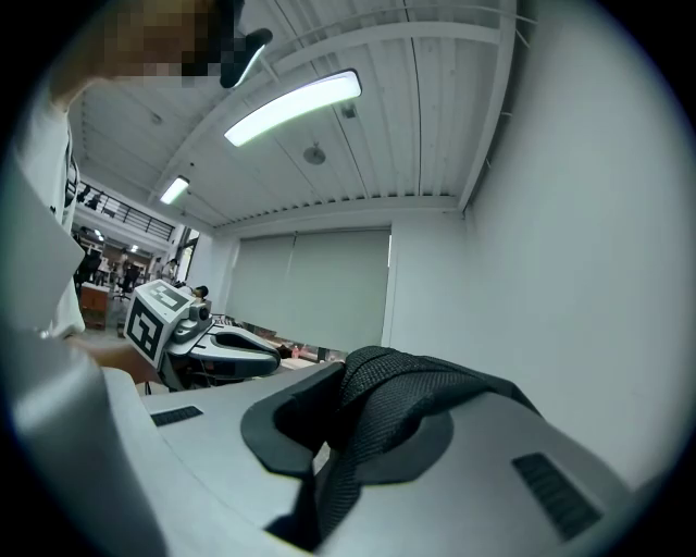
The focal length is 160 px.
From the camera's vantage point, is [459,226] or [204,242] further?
[204,242]

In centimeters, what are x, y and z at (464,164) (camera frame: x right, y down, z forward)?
(153.8, -153.3, 165.6)

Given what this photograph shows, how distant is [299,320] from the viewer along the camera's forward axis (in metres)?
3.04

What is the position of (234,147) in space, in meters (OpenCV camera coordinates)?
(-1.729, -2.001, 1.776)

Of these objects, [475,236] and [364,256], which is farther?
[364,256]

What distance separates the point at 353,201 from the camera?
9.456 feet

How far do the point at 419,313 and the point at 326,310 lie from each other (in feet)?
5.10

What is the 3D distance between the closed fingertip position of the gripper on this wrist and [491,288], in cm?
215.1

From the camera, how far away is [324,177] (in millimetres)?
2430

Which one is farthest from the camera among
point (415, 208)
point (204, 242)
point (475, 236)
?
point (204, 242)

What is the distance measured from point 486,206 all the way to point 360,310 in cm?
238.7

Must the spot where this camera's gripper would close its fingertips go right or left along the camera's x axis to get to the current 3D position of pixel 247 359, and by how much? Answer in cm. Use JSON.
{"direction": "left", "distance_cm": 13.0}

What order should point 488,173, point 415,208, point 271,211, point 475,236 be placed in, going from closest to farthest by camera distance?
1. point 488,173
2. point 475,236
3. point 415,208
4. point 271,211

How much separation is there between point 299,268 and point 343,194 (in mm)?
1692

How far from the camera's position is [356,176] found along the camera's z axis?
233.1 cm

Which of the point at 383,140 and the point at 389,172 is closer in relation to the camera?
the point at 383,140

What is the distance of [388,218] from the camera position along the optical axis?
2.78 m

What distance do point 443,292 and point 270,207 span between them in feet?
12.69

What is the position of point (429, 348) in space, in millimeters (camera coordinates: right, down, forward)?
(1079, 928, 2009)

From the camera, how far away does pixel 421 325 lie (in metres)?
2.12

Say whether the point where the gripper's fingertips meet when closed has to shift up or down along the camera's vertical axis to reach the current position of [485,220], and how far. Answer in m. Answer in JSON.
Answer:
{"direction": "up", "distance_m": 0.826}

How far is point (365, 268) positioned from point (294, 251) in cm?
170.2

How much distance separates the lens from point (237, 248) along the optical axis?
436.7cm

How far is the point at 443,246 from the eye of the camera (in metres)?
2.30

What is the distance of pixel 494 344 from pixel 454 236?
1664 millimetres

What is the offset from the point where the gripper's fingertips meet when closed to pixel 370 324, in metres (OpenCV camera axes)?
(0.347, 0.667, 2.479)

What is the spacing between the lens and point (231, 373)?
0.18 metres
